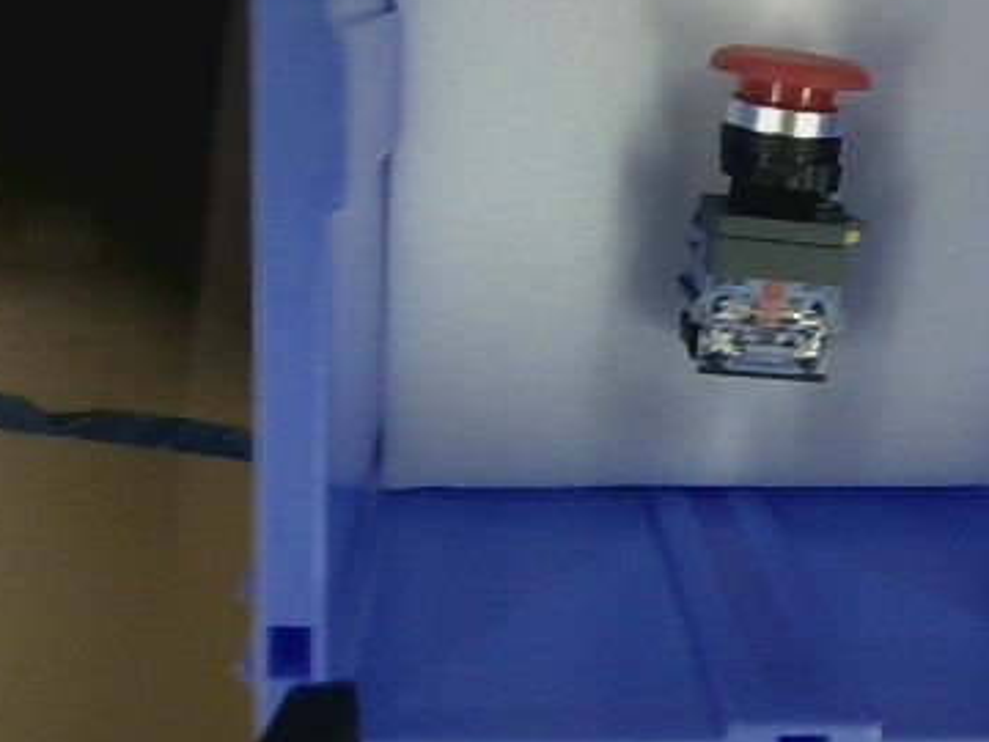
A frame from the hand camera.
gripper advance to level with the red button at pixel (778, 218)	14.4 cm
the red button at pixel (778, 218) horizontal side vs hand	right
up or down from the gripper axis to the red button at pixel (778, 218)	up
